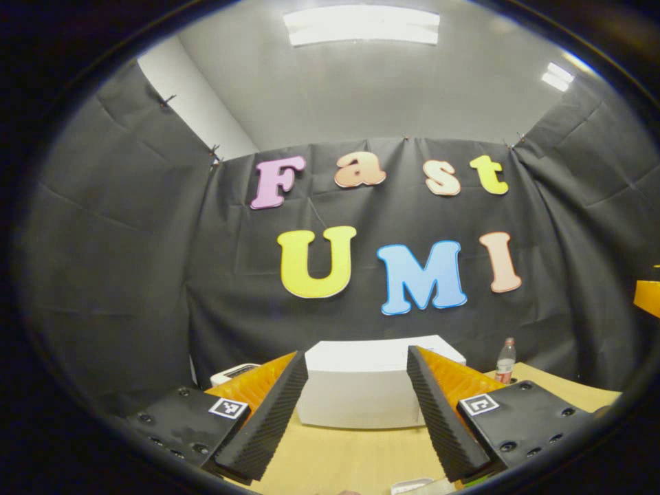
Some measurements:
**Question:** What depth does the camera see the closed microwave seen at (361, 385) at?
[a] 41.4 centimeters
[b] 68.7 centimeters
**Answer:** [a]

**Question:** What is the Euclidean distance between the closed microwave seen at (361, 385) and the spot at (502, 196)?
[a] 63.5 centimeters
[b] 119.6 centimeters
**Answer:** [b]

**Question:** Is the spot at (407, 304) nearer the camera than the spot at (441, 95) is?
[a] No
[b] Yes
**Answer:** [b]

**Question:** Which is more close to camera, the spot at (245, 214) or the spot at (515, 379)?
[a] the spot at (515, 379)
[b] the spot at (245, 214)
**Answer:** [a]

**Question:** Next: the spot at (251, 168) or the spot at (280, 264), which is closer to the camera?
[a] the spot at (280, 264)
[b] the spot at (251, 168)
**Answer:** [a]

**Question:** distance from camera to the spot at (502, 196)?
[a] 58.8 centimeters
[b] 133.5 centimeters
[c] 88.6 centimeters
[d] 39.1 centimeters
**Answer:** [c]

